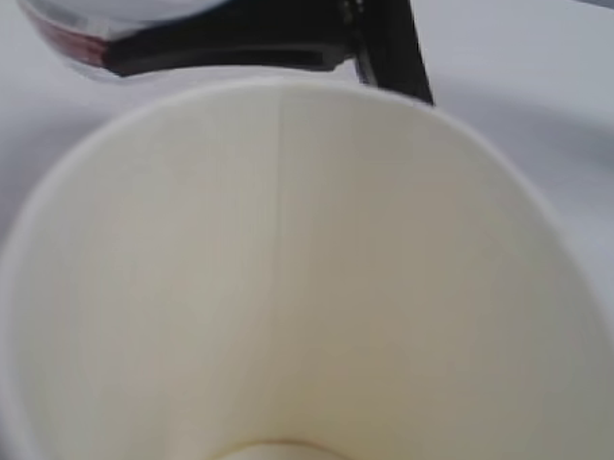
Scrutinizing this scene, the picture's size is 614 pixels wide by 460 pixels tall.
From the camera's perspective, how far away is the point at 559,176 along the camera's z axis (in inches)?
13.33

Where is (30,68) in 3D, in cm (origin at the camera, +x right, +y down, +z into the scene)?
(-15.5, -9.1, 37.1)

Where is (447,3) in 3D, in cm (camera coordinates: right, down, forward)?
(11.4, -18.5, 55.2)

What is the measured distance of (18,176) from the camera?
0.935 feet

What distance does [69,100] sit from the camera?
13.60 inches

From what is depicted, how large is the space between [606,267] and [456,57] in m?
0.222

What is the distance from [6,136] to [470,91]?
26.6cm

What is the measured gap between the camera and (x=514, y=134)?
0.372 m

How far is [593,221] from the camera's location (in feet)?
1.009

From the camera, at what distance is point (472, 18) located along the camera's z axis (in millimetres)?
527

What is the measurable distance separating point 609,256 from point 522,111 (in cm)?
13.7

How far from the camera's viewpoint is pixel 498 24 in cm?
52.2

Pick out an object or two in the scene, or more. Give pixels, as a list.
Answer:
- cup [297,340]

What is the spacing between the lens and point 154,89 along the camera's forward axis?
14.35 inches

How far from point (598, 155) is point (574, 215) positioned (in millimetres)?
68
